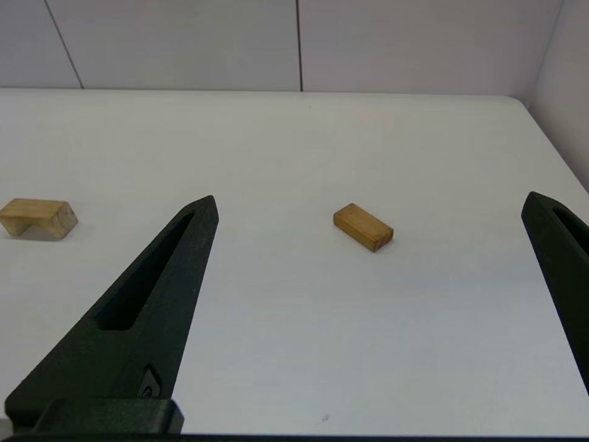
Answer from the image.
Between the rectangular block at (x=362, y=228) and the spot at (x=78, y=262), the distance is 11.2 inches.
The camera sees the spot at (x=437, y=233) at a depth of 16.5 inches.
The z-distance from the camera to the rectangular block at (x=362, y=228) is 15.6 inches.
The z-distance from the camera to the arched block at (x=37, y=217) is 15.9 inches.
